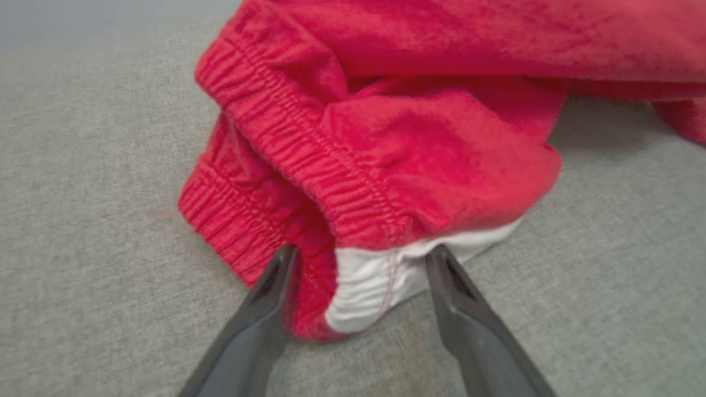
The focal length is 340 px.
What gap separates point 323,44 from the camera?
99 mm

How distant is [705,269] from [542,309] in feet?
0.233

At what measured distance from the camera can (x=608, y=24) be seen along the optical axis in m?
0.098

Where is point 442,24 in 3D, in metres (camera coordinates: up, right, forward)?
(0.050, 0.026, 0.099)

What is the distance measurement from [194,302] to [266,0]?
0.285 feet

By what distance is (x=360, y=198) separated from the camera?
0.086 m

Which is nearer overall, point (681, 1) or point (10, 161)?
point (681, 1)

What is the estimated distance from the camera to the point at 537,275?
110 mm

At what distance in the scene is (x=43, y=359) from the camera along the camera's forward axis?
91mm

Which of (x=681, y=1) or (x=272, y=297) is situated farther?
(x=681, y=1)

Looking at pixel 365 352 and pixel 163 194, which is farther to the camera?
pixel 163 194

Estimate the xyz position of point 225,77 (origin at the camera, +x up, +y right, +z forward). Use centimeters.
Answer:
(3.2, -3.4, 9.3)

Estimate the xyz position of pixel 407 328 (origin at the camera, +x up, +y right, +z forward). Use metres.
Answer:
(-0.038, 0.016, 0.098)

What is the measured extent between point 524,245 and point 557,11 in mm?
74

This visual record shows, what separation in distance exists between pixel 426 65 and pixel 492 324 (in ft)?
0.248

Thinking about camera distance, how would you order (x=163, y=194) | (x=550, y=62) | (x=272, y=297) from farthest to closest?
(x=163, y=194) > (x=550, y=62) > (x=272, y=297)

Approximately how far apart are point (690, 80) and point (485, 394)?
0.427 feet

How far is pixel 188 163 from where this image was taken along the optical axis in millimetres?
139

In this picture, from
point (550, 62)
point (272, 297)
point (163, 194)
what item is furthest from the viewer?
point (163, 194)

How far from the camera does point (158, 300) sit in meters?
0.102

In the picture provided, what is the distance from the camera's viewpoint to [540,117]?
0.404ft

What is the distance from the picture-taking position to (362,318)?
86mm

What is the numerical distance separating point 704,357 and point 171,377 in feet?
0.513
